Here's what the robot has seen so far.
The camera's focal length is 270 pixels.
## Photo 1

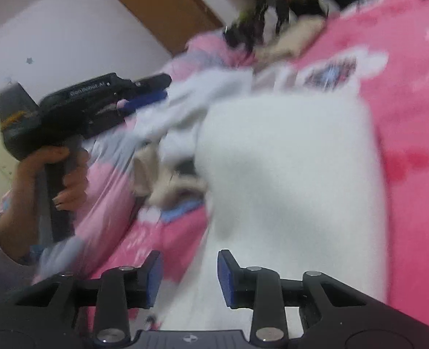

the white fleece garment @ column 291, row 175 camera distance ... 240 mm
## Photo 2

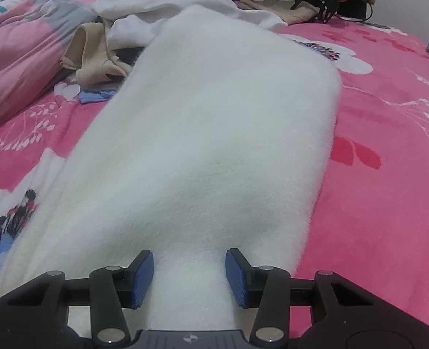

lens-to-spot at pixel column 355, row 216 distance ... 190 mm
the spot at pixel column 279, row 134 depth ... 193 mm
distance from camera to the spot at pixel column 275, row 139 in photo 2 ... 190 mm
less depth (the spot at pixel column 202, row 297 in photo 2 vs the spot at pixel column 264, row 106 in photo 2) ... the spot at pixel column 202, row 297 in photo 2
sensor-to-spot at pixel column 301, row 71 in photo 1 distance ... 599 mm
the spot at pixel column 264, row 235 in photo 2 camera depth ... 144 mm
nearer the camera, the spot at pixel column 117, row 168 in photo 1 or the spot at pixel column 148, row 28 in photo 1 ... the spot at pixel column 117, row 168 in photo 1
